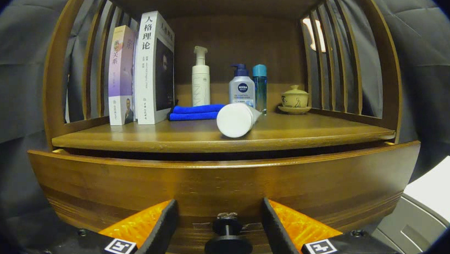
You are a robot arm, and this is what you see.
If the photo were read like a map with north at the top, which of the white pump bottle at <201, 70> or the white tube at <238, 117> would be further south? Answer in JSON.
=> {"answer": "the white tube"}
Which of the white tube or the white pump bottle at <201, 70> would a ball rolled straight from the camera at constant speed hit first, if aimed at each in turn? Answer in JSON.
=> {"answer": "the white tube"}
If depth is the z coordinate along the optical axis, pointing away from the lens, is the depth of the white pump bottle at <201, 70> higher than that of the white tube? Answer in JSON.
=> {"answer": "yes"}
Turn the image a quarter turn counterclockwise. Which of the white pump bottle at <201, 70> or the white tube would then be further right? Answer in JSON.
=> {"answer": "the white tube"}
